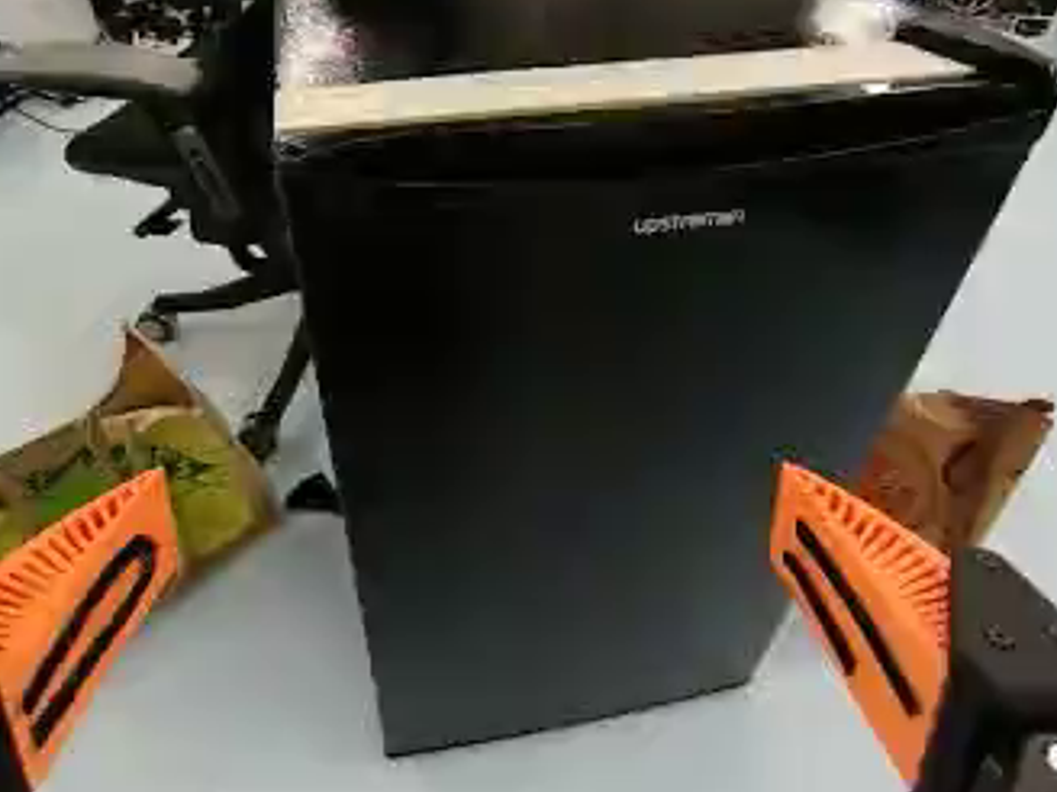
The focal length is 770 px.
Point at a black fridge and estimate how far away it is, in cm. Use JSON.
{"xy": [646, 191], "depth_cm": 43.5}
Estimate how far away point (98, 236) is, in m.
1.739
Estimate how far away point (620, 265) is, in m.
0.466
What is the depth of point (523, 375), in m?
0.514
